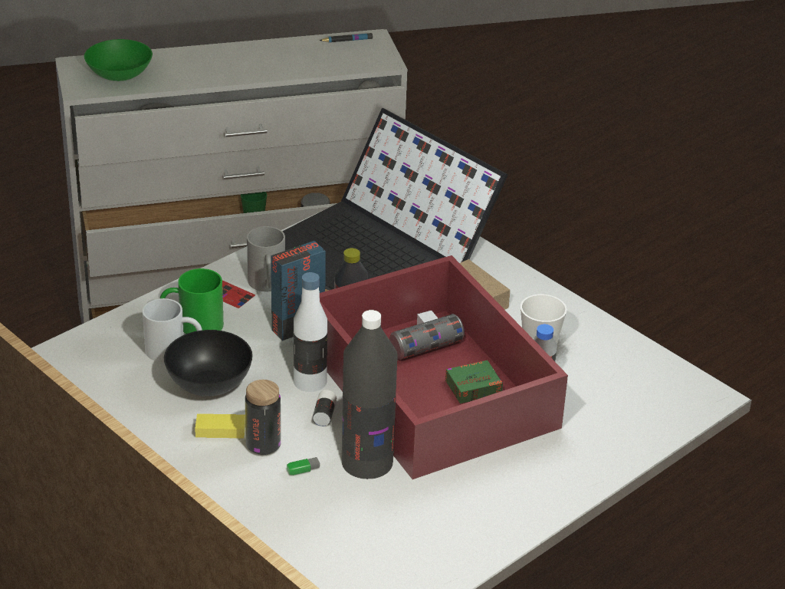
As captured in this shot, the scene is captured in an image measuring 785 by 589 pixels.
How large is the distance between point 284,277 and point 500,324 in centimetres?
40.0

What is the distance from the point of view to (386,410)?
2820 mm

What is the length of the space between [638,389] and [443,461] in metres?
0.43

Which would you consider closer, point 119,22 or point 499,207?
point 499,207

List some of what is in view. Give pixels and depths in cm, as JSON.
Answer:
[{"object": "box", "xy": [290, 283], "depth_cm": 312.8}, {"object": "jar", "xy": [263, 417], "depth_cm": 287.9}]

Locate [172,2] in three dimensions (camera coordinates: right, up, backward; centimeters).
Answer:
(-74.2, 98.2, -578.1)

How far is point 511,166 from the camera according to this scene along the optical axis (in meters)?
5.35

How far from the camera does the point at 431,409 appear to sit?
304.3 centimetres

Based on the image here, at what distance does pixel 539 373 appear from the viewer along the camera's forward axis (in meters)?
3.01

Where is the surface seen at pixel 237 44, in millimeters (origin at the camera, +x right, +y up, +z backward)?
(-391, 631, -4329)

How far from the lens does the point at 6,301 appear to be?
4700 mm

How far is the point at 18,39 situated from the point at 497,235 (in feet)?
6.01

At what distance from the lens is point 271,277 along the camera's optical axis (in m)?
3.14

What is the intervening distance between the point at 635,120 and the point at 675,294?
964mm

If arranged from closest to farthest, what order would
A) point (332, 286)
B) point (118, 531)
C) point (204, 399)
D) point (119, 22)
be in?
1. point (118, 531)
2. point (204, 399)
3. point (332, 286)
4. point (119, 22)

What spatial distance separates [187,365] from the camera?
3.10m

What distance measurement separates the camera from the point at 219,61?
4251 mm

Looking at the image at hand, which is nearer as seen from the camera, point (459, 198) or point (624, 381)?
point (624, 381)
